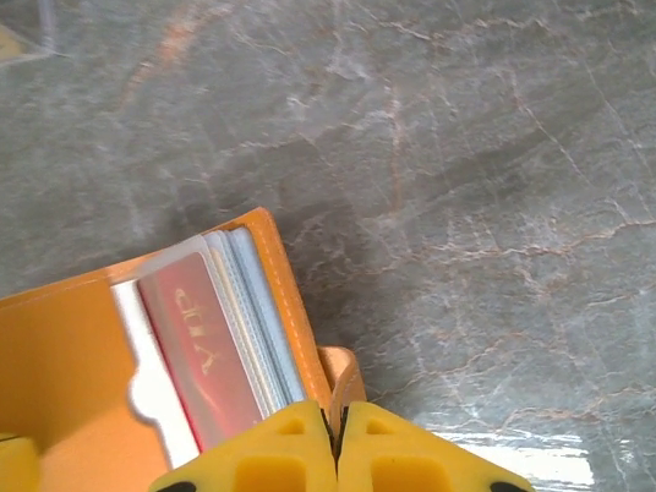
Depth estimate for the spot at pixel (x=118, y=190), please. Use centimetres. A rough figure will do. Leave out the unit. 19
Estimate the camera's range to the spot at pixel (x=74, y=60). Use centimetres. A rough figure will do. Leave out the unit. 19
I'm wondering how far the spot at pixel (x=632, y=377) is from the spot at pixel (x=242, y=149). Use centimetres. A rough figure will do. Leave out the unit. 15
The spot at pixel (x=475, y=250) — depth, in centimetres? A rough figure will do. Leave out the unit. 15
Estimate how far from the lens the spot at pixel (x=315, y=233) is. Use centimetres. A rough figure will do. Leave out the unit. 17
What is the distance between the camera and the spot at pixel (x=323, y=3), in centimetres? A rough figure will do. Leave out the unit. 16
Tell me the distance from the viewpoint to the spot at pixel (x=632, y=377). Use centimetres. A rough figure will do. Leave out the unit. 14
